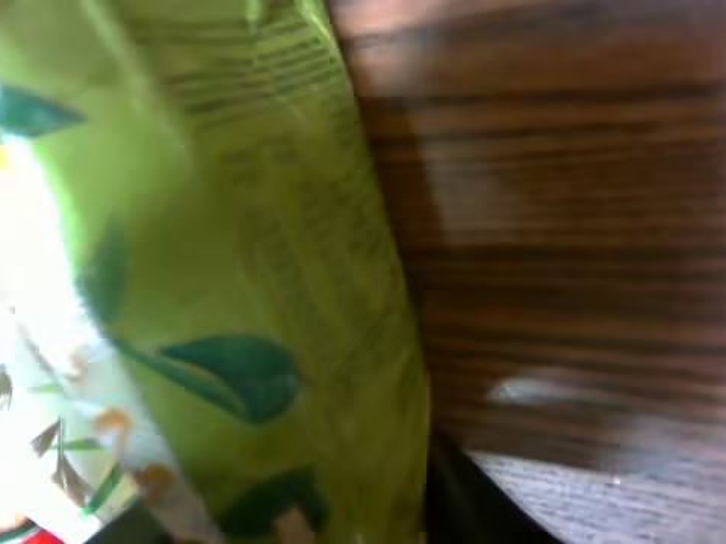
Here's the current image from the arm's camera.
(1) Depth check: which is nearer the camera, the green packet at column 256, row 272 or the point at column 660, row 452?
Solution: the green packet at column 256, row 272
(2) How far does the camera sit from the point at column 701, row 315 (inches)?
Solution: around 3.0 in
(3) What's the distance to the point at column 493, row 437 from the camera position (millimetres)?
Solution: around 98 mm
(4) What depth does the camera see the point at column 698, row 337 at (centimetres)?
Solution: around 7.9 cm
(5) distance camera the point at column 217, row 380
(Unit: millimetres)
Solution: around 52 mm
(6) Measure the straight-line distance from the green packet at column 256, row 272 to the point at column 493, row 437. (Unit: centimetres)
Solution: around 6.5 cm
